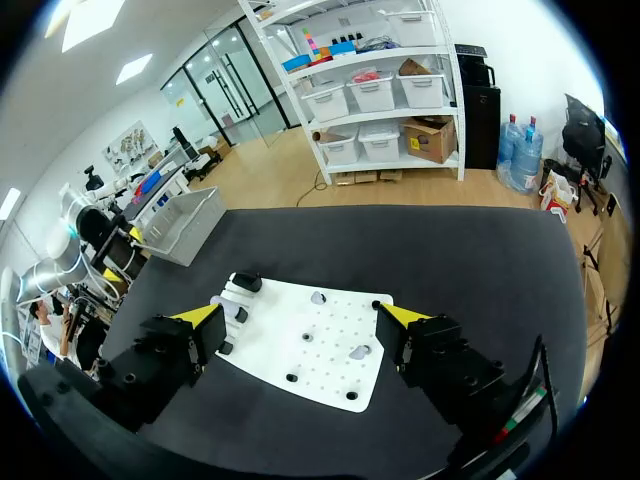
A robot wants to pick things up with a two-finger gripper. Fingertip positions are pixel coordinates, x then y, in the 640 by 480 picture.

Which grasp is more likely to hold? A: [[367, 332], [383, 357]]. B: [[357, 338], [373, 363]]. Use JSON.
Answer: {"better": "B", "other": "slips"}

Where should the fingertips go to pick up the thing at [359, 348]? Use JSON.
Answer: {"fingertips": [[354, 341], [368, 365]]}

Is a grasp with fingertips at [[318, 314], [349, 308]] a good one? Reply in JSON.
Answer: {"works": false, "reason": "misses"}

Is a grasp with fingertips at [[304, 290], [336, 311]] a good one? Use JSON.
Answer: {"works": true}

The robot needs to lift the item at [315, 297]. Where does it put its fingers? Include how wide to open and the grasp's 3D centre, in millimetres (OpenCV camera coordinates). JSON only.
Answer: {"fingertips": [[312, 313], [327, 286]], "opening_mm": 45, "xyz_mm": [17, 94, 288]}

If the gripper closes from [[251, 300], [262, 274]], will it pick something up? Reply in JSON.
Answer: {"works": true}

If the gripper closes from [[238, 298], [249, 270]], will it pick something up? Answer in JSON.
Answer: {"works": true}

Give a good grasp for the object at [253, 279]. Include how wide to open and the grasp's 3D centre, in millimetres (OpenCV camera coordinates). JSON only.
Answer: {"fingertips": [[244, 300], [260, 272]], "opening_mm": 57, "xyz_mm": [-95, 91, 348]}

